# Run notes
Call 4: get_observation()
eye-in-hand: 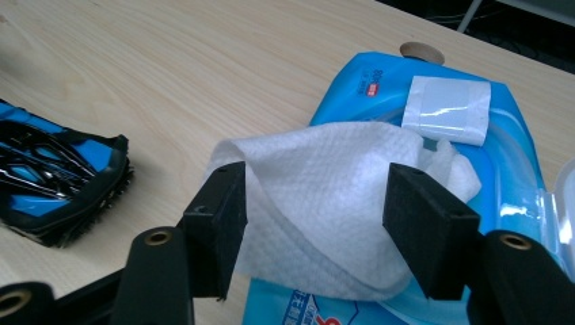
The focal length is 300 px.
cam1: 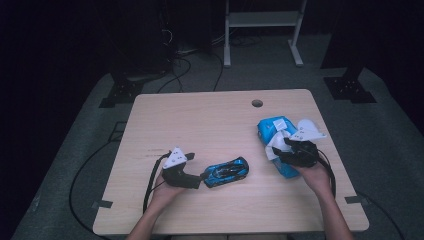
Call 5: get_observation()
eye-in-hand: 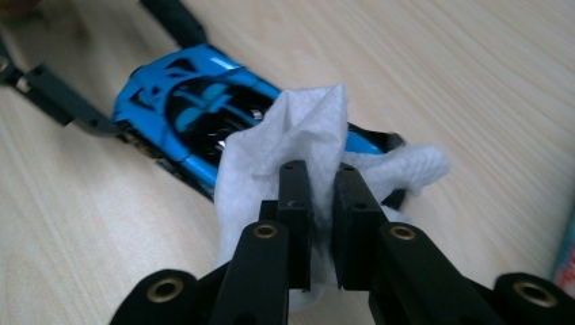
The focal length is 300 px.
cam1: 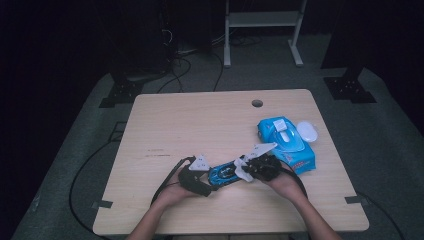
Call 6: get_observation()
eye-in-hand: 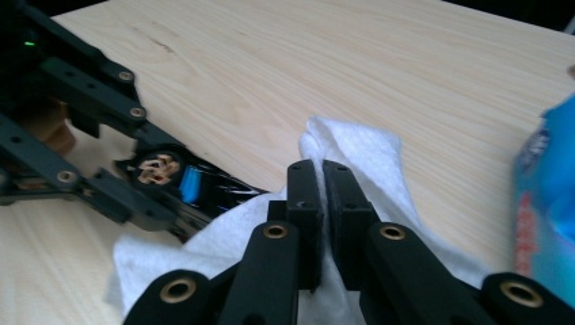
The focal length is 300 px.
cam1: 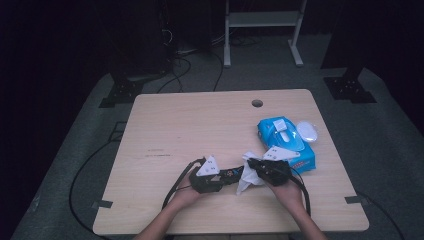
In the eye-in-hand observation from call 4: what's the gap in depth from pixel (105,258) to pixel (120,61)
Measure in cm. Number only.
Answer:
10.8
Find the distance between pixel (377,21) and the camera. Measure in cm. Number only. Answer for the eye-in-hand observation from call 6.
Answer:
36.9
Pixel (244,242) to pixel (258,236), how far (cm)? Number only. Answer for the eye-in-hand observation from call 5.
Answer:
0.4
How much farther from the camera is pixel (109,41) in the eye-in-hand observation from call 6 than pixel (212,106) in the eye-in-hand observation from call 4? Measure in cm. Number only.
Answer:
10.3
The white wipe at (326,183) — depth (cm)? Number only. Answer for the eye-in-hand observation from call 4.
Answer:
11.8
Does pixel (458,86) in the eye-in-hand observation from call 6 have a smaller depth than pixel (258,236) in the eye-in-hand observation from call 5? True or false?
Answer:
false
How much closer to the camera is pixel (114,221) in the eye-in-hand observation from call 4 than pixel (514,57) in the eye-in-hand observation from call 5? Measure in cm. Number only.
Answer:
2.7
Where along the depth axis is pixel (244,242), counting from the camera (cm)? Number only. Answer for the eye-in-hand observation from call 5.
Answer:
6.2
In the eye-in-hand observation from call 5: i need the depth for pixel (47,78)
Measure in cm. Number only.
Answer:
12.0
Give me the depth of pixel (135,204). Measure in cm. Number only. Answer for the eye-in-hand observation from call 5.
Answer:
14.4
